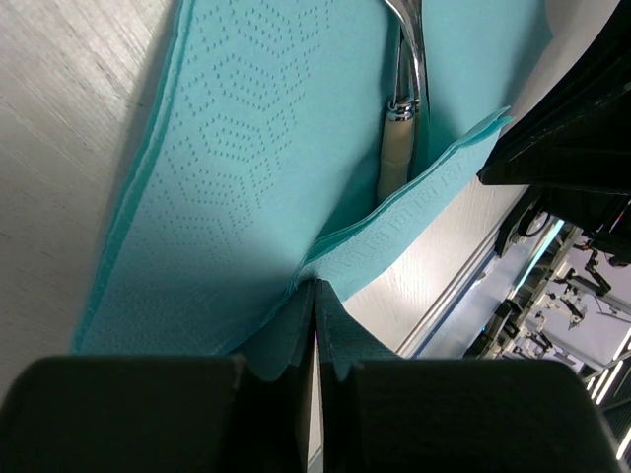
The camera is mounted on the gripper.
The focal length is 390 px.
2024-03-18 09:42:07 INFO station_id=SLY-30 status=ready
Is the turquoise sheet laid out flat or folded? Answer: Folded
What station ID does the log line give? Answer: SLY-30
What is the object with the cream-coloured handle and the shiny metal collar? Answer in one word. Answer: Cutlery
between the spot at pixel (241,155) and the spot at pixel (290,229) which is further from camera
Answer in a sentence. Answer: That's the spot at pixel (290,229).
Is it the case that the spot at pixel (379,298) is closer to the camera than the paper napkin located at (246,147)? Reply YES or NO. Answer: NO
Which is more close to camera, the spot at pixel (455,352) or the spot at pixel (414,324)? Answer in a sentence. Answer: It's the spot at pixel (414,324).
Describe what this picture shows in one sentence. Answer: A black robotic gripper is at a turquoise napkin on a pale tabletop, with metal cutlery lying on the napkin and part of a room visible in the background.
